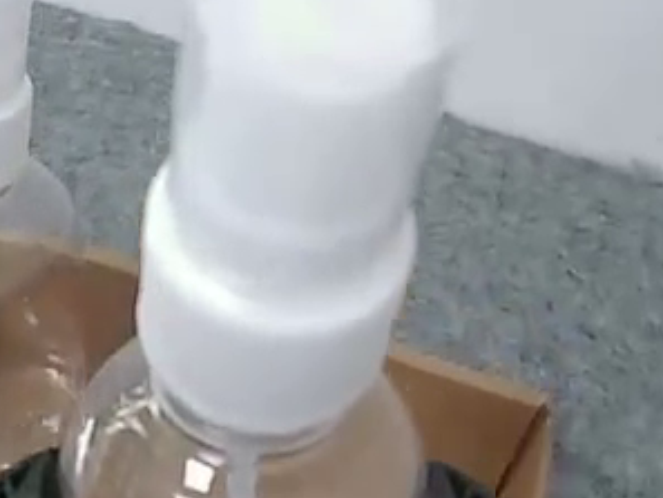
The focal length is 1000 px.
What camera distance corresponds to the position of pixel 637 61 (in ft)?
1.273

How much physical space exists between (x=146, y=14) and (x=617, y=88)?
0.644 ft

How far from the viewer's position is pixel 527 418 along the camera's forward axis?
0.827 feet

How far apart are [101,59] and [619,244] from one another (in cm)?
22.3

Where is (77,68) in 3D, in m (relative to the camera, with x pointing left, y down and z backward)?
(0.108, -0.077, -0.423)

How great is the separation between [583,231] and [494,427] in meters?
0.121

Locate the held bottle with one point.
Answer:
(248, 418)

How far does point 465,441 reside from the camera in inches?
10.27

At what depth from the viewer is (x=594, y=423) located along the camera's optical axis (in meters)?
0.306

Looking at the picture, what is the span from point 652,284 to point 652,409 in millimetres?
50

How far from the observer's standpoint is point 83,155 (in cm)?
39.4

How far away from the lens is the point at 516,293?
13.30 inches

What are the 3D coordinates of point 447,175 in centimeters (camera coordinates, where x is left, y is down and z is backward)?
(-4.1, -2.6, -37.2)

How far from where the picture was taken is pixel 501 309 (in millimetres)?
333

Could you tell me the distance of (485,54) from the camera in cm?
40.0
